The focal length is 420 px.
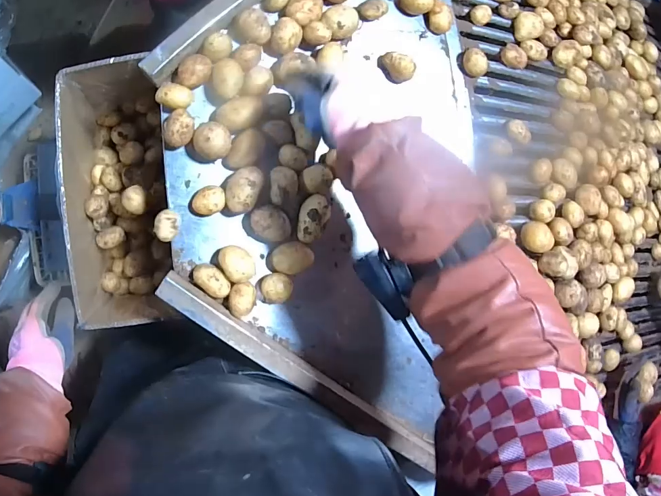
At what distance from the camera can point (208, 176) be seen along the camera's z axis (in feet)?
1.665

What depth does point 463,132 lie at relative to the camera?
60.0 centimetres

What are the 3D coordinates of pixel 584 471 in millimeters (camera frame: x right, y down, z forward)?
(150, 114, 176)

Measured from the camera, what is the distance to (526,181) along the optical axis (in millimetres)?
643

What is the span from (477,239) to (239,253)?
28.6cm

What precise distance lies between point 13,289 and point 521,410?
1.146 meters

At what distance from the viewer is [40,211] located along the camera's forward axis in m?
0.767

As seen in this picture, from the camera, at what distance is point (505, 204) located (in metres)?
0.593

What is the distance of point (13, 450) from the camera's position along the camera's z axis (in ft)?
0.915

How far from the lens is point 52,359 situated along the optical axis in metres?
0.377

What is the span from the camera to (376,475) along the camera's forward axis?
0.200 metres

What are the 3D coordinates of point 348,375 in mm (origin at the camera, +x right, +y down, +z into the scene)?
(28, 178, 570)

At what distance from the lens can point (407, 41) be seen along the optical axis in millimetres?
563

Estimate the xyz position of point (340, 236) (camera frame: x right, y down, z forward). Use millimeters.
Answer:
(14, -15, 556)
